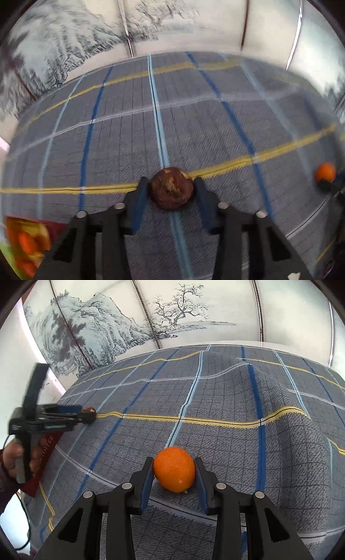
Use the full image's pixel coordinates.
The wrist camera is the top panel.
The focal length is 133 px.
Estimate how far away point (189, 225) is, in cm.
10.9
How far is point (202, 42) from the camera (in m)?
0.402
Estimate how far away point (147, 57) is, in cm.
30.7
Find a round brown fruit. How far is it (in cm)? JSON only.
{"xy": [171, 188], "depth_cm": 10.5}
